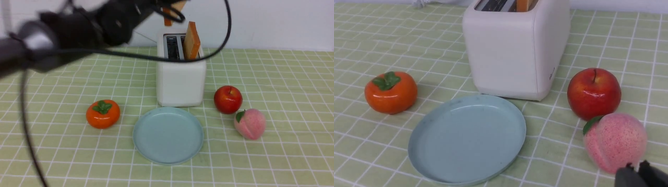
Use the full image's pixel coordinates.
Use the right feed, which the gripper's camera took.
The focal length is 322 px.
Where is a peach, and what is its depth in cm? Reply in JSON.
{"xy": [614, 141], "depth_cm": 40.6}
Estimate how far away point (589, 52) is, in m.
0.658
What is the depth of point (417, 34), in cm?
81.7
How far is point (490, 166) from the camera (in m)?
0.480
